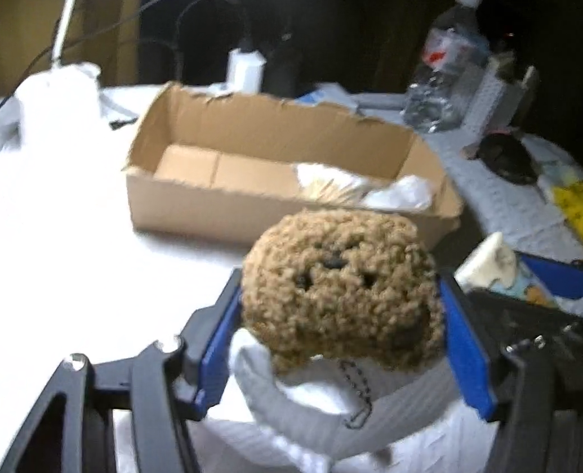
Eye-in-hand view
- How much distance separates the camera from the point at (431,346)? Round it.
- Estimated at 10 cm.
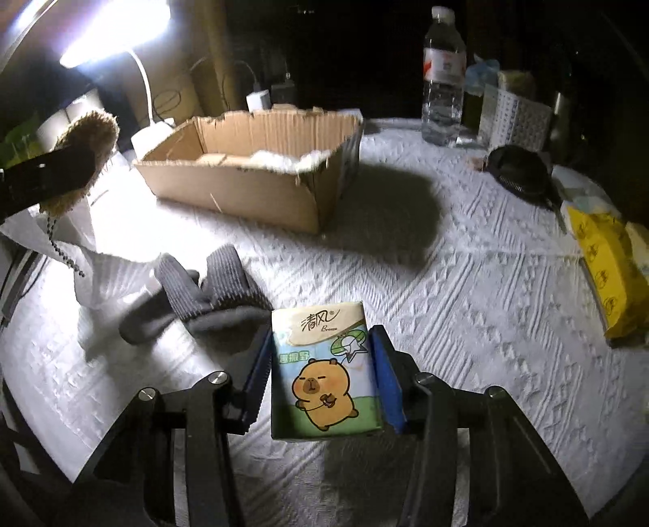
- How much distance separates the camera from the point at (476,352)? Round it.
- Estimated at 13 cm.
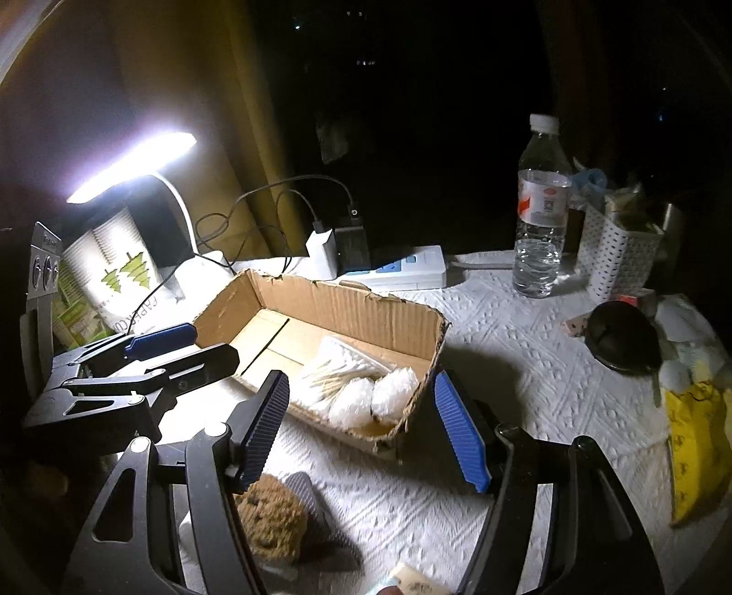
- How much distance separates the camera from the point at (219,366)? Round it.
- Estimated at 14 cm.
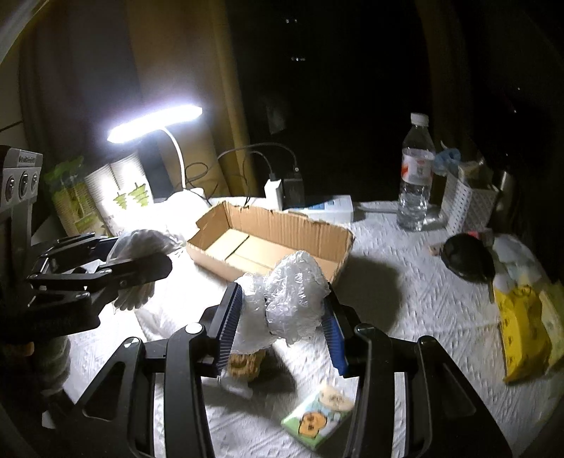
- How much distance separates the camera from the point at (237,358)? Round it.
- Estimated at 18 cm.
